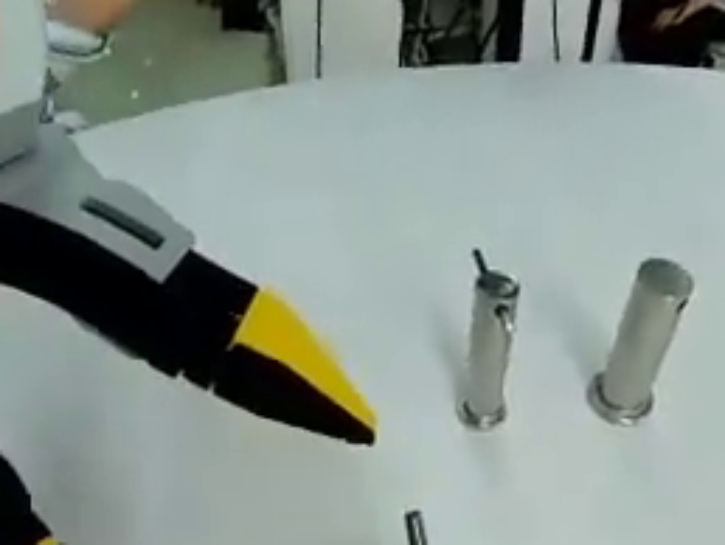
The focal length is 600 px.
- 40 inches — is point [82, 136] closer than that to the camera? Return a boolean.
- true
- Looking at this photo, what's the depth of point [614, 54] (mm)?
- 1952 millimetres
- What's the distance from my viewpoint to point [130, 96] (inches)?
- 103.0 inches
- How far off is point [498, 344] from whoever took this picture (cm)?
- 18.1 centimetres
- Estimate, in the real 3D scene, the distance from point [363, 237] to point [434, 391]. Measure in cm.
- 10.6 centimetres
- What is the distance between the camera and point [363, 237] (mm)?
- 303 millimetres
